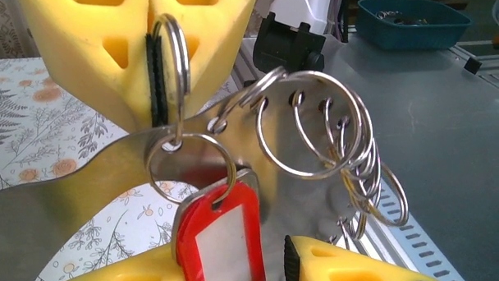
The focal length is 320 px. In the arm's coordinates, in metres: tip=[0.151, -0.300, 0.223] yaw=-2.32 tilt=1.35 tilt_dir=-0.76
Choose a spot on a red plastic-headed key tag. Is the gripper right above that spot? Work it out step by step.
Red plastic-headed key tag: at (221, 252)
Spot straight below the gripper: (245, 251)
Error right in the image ≈ -0.007 m
Error up in the image ≈ -0.012 m
Image right, in the arm's axes = (cos(yaw), sin(yaw)) = (cos(-2.32), sin(-2.32)) = (-0.681, -0.732)
Image up, in the arm's axes = (-sin(yaw), cos(yaw)) = (0.732, -0.681)
Move = error right × image right + error up × image up = -0.007 × (-0.681, -0.732) + (-0.012) × (0.732, -0.681) = (-0.004, 0.013) m
New position = tip + move = (0.151, -0.300) + (-0.004, 0.013) = (0.147, -0.287) m
Length of the move = √((-0.004)² + 0.013²) = 0.014 m
Lined up (within 0.02 m)? 0.014 < 0.02, so yes
